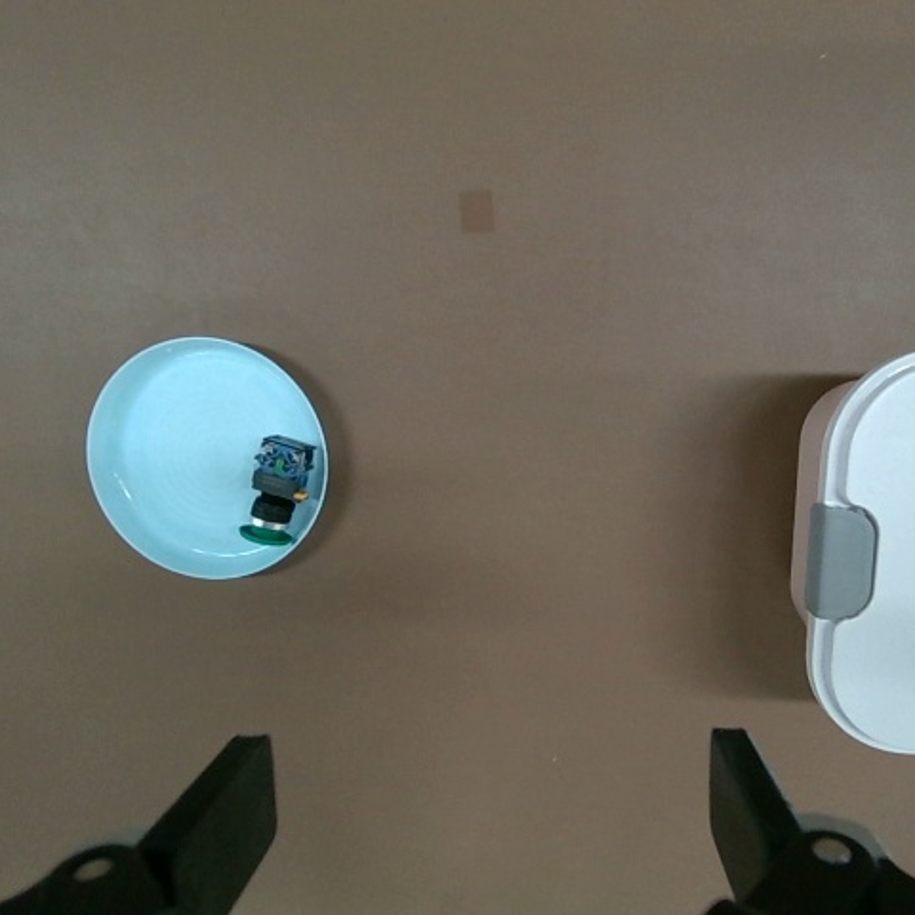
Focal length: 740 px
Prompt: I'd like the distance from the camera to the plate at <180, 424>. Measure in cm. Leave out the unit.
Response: 56.8

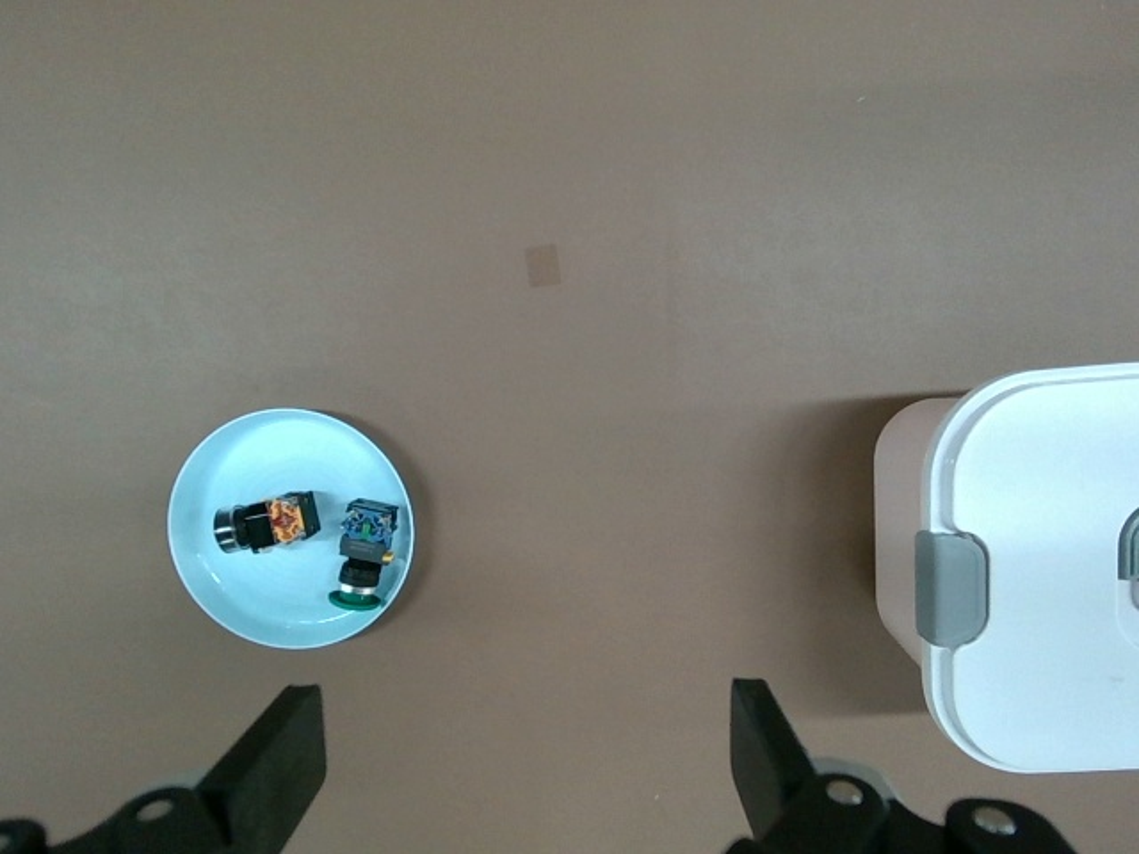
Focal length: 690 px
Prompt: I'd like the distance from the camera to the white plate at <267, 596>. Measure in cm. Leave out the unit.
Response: 54.1

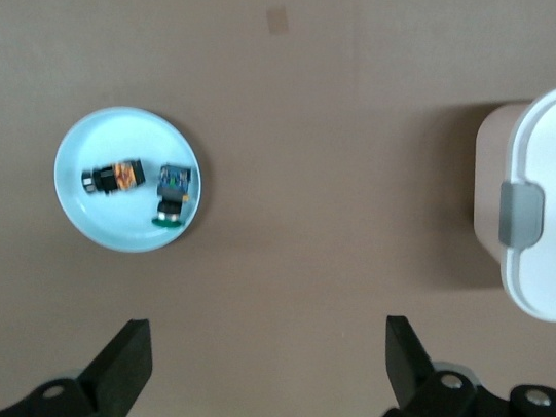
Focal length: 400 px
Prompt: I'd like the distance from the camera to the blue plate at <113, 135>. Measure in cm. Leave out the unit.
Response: 50.7

